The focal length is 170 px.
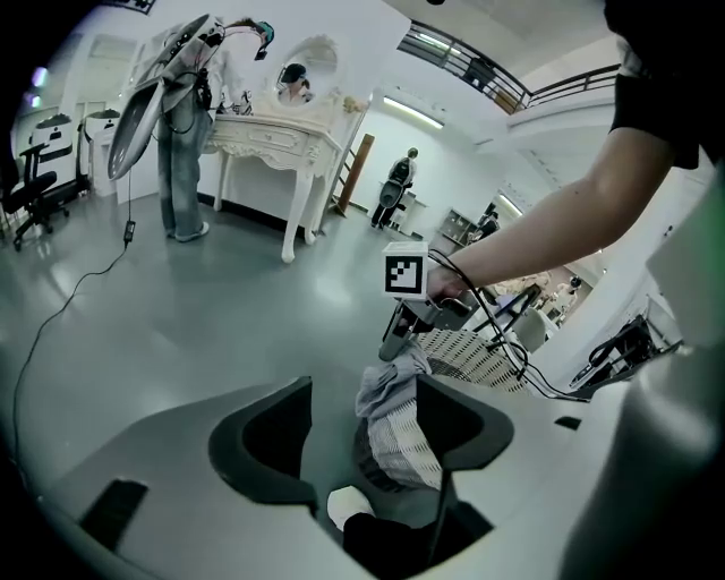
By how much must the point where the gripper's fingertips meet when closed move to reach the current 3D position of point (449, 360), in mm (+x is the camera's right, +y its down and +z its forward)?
(265, 165, 372)

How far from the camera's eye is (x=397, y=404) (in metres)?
0.250

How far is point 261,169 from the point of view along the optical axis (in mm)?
1039

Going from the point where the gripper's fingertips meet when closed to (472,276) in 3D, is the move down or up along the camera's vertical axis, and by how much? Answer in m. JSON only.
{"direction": "up", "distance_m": 0.074}

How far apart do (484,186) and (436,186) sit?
1.162 m

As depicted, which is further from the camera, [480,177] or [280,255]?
[480,177]

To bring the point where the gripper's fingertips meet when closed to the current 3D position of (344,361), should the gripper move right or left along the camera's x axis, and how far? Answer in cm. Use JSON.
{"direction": "left", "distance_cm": 7.8}

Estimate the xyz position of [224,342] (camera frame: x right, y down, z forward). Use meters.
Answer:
(-0.489, 0.183, 0.499)

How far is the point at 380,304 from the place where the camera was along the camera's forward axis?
108.5cm

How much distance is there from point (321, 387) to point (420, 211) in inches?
144.87

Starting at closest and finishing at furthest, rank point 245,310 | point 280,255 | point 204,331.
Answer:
point 204,331 → point 245,310 → point 280,255

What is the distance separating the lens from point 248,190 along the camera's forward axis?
44.69 inches

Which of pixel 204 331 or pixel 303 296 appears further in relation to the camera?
pixel 303 296

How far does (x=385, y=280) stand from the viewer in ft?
0.773

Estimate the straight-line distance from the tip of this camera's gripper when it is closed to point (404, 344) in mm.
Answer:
182

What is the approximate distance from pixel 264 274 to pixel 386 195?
240.9 centimetres

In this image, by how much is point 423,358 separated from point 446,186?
13.545ft

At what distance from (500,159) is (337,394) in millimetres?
4999

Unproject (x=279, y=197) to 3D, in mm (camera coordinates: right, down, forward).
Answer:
(-658, -745, 1178)

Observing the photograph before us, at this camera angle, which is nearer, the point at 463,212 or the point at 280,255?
the point at 280,255

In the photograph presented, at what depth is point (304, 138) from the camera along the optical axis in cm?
64.3

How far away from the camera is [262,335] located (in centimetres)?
59.1

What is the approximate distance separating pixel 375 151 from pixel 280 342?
3.859 m

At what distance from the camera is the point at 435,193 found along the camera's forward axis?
3.256 metres

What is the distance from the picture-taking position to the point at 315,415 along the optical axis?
0.460 m

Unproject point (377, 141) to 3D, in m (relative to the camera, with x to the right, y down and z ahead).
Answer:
(0.312, -3.033, 2.774)

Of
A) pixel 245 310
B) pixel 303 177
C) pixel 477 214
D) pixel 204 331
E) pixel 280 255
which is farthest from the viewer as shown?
pixel 477 214
